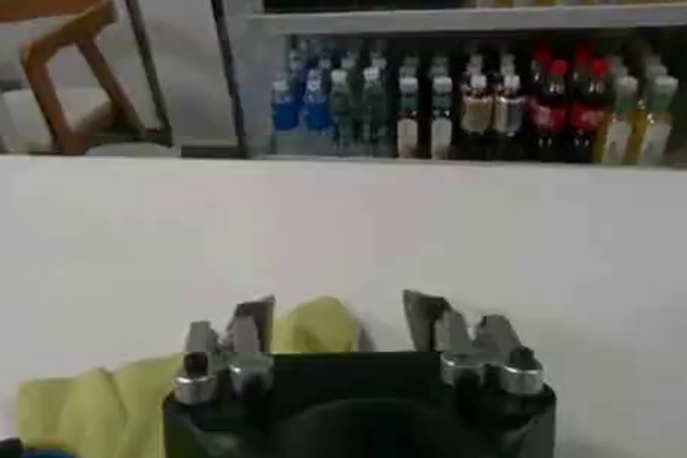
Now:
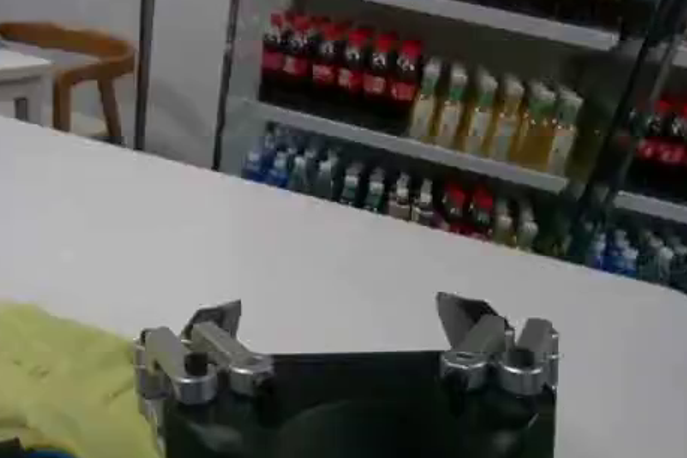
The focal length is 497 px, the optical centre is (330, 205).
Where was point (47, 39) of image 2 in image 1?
[11, 10]
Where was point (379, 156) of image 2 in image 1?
[440, 39]
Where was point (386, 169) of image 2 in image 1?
[451, 56]
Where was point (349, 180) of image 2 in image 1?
[405, 83]
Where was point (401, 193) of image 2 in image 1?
[478, 83]
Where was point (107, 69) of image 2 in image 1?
[81, 26]
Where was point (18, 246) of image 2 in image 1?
out of view
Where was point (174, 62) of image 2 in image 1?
out of view
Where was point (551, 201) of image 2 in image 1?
out of view
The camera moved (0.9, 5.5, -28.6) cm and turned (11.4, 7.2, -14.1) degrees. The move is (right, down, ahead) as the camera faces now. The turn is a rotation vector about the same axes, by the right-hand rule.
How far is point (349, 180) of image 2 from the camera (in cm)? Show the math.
Same point in image 1: (405, 83)
Lens distortion: small
Corrected for the turn = (405, 83) rotated by (-11.4, -7.2, 14.1) degrees = (356, 198)
Parallax in y = 198 - 180 = 18 px
Pixels from centre = 198 - 205 = -7 px
Depth = (focal length · move down - pixels from centre · move ahead) / parallax = (497 · 5.5 - (-7) · (-28.6)) / 18 = (2733.5 - 200.2) / 18 = 2533.3 / 18 = 140.7 cm
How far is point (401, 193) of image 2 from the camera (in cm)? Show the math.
Same point in image 1: (478, 83)
Lens distortion: small
Corrected for the turn = (478, 83) rotated by (-11.4, -7.2, 14.1) degrees = (422, 215)
Parallax in y = 215 - 193 = 22 px
Pixels from centre = 215 - 205 = 10 px
Depth = (focal length · move down - pixels from centre · move ahead) / parallax = (497 · 5.5 - 10 · (-28.6)) / 22 = (2733.5 - (-286)) / 22 = 3019.5 / 22 = 137.2 cm
